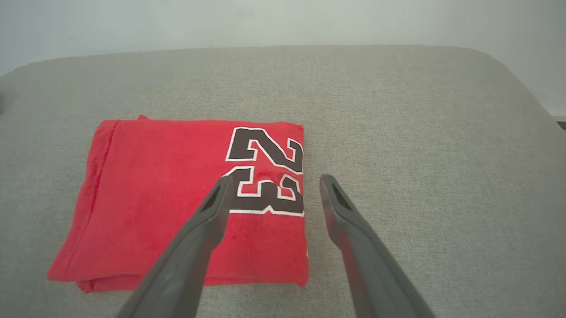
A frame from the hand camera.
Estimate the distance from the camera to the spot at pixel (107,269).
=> 17.2 centimetres
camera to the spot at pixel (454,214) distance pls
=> 20.5 centimetres
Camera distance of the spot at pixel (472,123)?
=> 26.5 centimetres
